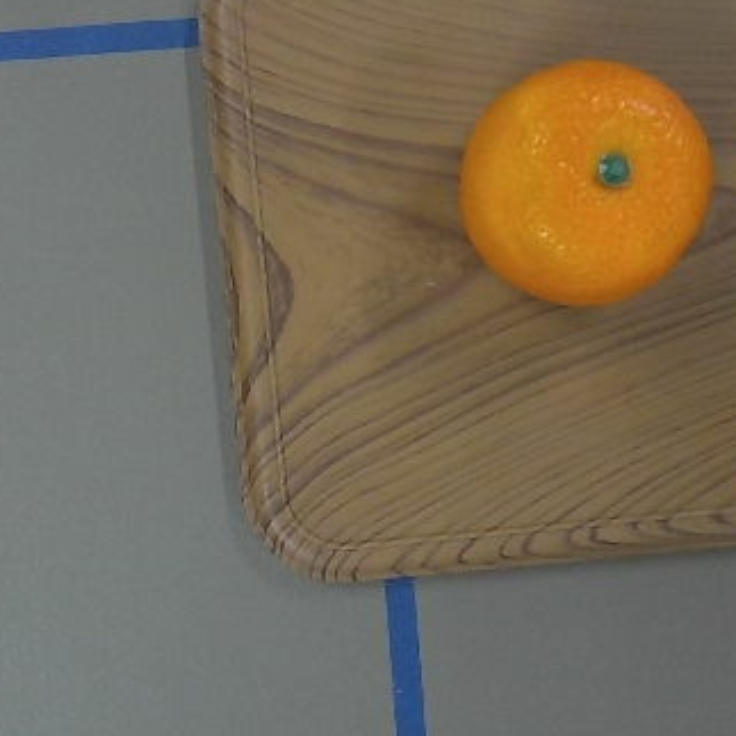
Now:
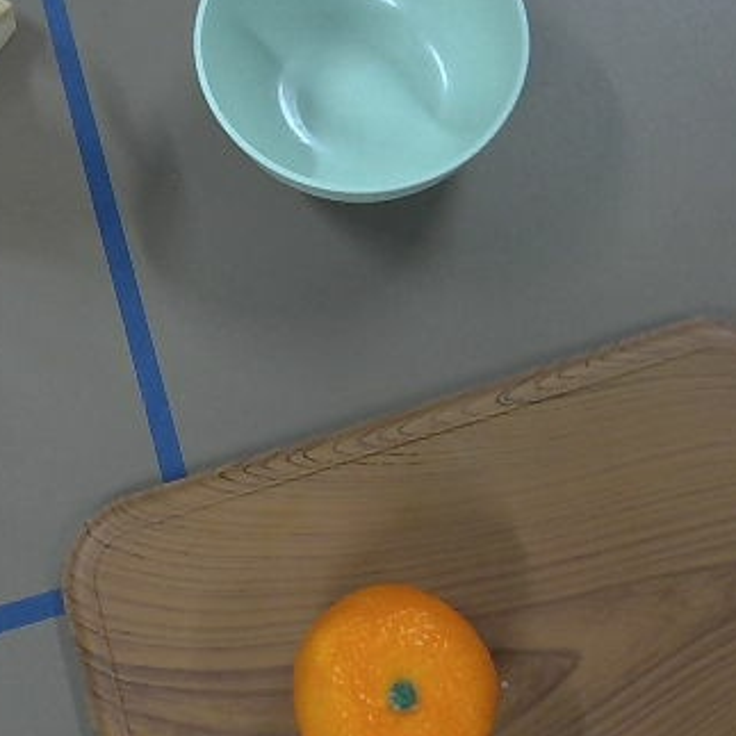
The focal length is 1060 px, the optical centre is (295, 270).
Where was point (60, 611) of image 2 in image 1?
[191, 42]
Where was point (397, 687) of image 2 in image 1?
[609, 159]
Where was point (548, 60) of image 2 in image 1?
out of view
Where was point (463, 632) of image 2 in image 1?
[692, 120]
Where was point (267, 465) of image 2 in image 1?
out of view
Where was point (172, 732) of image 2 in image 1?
[304, 190]
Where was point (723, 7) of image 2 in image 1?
out of view
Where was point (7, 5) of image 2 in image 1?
out of view
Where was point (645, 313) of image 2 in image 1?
out of view
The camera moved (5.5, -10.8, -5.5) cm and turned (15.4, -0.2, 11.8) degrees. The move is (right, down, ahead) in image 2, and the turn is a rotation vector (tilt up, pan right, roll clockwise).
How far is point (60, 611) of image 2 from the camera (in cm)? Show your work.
Same point in image 1: (191, 42)
Lens distortion: small
Corrected for the turn = (191, 42) rotated by (-15.4, 0.2, -11.8) degrees = (182, 354)
Parallax in y = 354 − 611 = -257 px
Pixels from centre = 354 − 270 = 84 px
Depth = (focal length × move down − pixels from centre × move ahead) ÷ parallax = (1060 × (-10.8) − 84 × (-5.5)) ÷ (-257) = (-11448 − (-462)) ÷ (-257) = -10986 ÷ (-257) = 42.7 cm
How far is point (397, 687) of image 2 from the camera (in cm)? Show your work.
Same point in image 1: (609, 159)
Lens distortion: small
Corrected for the turn = (609, 159) rotated by (-15.4, 0.2, -11.8) degrees = (613, 381)
Parallax in y = 381 − 687 = -306 px
Pixels from centre = 381 − 270 = 111 px
Depth = (focal length × move down − pixels from centre × move ahead) ÷ parallax = (1060 × (-10.8) − 111 × (-5.5)) ÷ (-306) = (-11448 − (-610.5)) ÷ (-306) = -10837.5 ÷ (-306) = 35.4 cm
